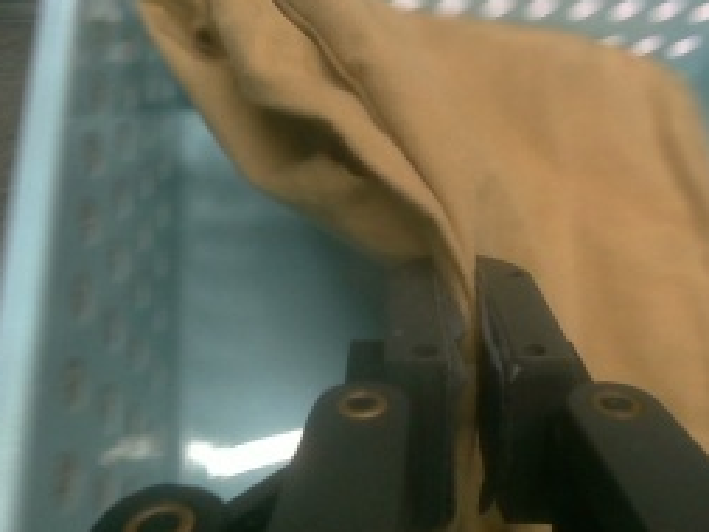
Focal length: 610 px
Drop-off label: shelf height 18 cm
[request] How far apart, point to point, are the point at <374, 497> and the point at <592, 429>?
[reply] 2.5cm
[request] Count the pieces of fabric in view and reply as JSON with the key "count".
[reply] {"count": 1}
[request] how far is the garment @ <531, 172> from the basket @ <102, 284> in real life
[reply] 12.2cm
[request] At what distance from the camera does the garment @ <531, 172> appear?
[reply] 18.0cm
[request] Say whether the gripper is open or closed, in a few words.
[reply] Closed, pinching something.
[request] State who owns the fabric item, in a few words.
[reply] Can't tell from the photo.
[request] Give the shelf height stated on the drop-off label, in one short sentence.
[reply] The stated shelf height is 18 cm.
